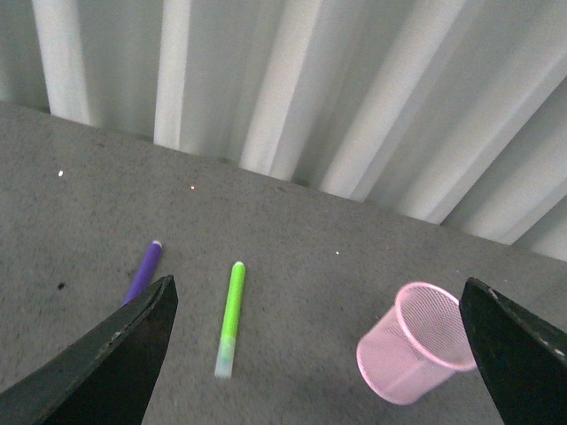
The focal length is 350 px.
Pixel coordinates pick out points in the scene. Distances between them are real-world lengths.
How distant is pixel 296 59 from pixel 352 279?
11.76 inches

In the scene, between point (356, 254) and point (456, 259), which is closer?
point (356, 254)

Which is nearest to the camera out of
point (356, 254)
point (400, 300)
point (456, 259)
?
point (400, 300)

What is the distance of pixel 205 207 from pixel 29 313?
0.772 feet

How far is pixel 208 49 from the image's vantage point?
18.37 inches

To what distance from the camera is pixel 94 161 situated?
48.8 cm

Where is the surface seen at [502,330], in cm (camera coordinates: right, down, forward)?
(5.1, 2.6, 8.2)

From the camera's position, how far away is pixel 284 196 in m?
0.57

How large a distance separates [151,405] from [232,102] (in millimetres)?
418

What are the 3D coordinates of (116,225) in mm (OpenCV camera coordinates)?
(-199, 9, 419)

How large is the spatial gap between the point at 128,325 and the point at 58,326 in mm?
303

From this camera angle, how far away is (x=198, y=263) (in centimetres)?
41.7

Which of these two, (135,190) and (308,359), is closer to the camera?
(308,359)

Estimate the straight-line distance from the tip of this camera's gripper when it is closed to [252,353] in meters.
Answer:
0.28

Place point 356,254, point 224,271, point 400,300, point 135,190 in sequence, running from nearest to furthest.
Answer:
point 400,300 → point 224,271 → point 135,190 → point 356,254

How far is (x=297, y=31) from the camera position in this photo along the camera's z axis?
1.440ft

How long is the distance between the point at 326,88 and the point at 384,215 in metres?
0.24

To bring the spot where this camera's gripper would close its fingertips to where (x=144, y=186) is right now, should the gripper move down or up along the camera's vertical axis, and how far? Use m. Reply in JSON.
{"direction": "up", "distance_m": 0.064}

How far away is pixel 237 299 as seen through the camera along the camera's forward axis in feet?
1.26

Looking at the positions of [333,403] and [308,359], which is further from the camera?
[308,359]

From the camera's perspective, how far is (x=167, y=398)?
30.1cm

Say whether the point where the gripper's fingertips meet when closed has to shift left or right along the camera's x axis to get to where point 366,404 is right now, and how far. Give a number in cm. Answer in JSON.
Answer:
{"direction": "right", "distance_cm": 7.5}

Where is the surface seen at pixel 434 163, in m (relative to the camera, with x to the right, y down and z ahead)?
(0.252, -0.091, 0.588)

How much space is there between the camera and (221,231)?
18.34 inches

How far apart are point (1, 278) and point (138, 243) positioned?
5.10 inches

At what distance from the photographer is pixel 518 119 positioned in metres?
0.50

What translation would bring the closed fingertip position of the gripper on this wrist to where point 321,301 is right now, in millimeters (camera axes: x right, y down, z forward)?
(37, 81, 331)
